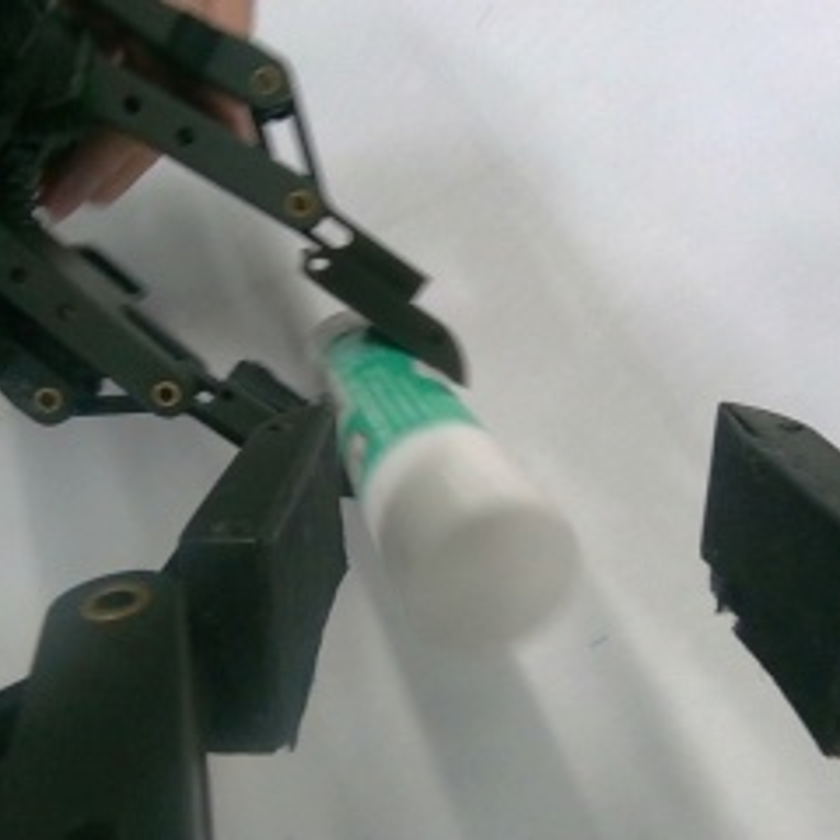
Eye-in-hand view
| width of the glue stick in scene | 0.024 metres |
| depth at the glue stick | 0.115 metres |
